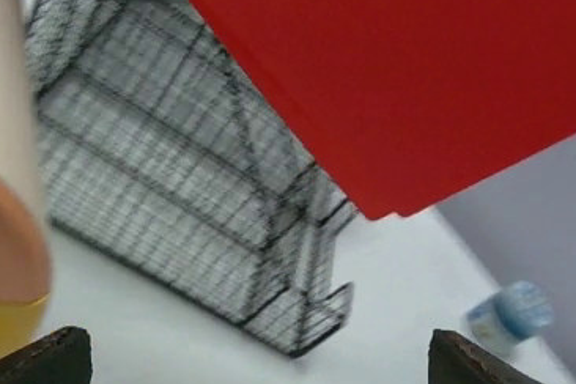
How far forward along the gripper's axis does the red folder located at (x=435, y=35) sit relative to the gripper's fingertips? 19.0 centimetres
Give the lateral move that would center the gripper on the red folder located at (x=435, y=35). 7.8 centimetres right
